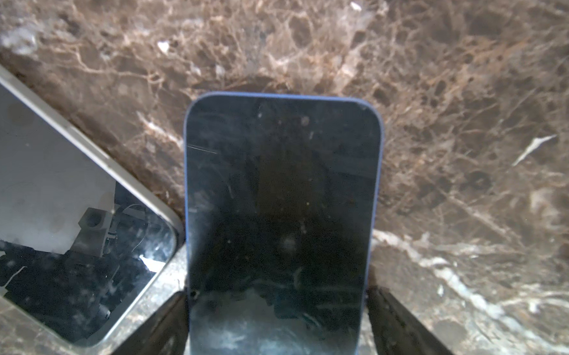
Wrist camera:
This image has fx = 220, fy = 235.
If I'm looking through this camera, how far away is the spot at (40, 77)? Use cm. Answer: 8.2 cm
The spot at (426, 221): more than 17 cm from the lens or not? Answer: no
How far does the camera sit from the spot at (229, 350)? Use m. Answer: 0.091 m
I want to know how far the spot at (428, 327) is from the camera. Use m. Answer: 0.100 m
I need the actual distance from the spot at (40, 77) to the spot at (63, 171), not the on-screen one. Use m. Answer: 0.036 m
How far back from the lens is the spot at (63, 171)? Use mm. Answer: 80 mm
